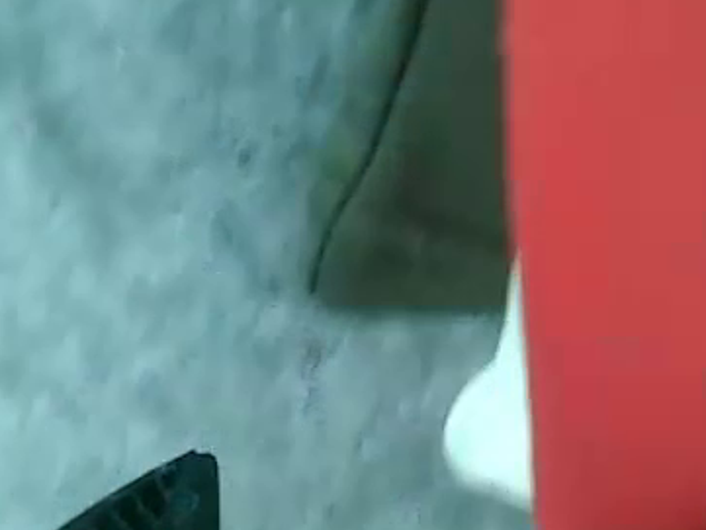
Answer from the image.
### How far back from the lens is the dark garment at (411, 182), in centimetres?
11.2 cm.

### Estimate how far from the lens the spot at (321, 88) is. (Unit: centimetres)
10.9 cm.

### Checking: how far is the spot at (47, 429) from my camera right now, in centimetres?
13.9 cm.

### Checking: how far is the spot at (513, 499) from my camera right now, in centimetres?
14.2 cm.

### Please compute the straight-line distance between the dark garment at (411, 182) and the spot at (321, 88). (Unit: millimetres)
16 mm.

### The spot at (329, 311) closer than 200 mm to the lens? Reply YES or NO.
YES.

